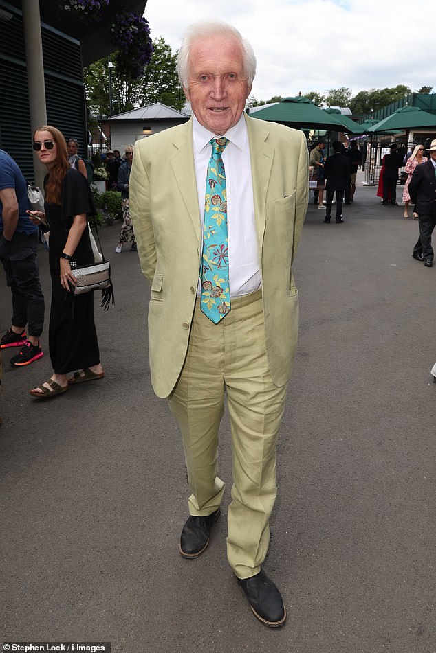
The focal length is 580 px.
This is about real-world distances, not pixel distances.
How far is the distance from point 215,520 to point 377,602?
3.00 ft

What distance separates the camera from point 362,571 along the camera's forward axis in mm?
2686

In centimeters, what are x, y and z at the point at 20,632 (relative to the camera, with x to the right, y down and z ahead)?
(-81, 125, 235)

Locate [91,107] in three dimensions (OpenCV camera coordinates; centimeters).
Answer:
(-988, -1717, 4500)

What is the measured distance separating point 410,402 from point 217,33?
3.28 metres

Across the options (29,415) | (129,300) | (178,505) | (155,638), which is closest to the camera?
(155,638)

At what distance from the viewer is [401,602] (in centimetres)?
249

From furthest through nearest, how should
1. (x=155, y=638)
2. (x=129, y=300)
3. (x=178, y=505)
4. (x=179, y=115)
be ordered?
(x=179, y=115) → (x=129, y=300) → (x=178, y=505) → (x=155, y=638)

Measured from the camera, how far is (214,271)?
2260 millimetres

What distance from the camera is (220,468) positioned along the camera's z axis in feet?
11.6

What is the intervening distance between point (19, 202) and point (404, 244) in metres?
9.12

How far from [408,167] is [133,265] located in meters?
9.01

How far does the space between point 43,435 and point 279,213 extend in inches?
102

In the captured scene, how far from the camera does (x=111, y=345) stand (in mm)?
5887

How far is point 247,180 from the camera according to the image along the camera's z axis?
2260mm

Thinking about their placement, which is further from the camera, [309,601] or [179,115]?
[179,115]

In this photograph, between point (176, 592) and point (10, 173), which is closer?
point (176, 592)

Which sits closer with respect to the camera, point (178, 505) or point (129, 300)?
point (178, 505)

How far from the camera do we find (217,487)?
9.48ft

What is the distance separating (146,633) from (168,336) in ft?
4.00

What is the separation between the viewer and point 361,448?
3.79 meters

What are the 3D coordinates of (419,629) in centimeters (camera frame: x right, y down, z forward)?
(82, 124, 235)

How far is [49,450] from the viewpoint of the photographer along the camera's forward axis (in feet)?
12.5
